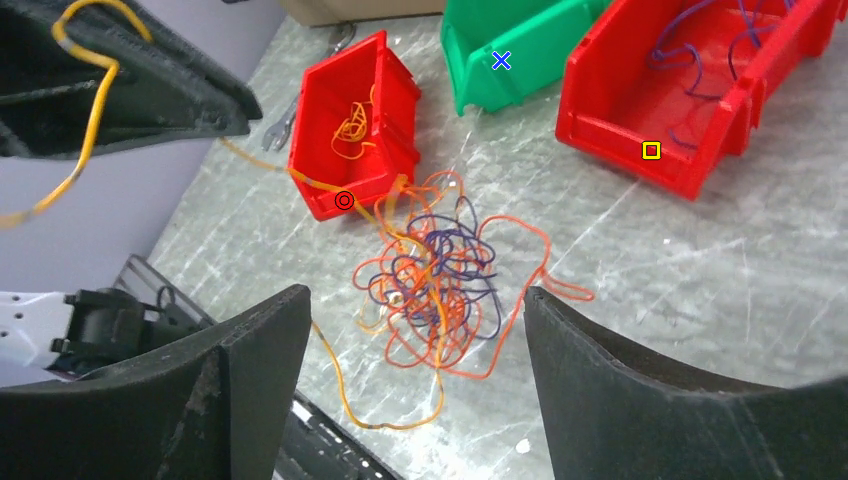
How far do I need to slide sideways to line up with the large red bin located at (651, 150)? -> Measured sideways from the fingers, the position of the large red bin located at (651, 150) is 15.8 cm right.
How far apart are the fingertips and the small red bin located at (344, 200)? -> Right now, the small red bin located at (344, 200) is 32.6 cm from the gripper tips.
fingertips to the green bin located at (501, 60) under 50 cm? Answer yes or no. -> yes
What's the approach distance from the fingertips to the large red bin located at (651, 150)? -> The remaining forward travel before the fingers are even with the large red bin located at (651, 150) is 15.9 cm.
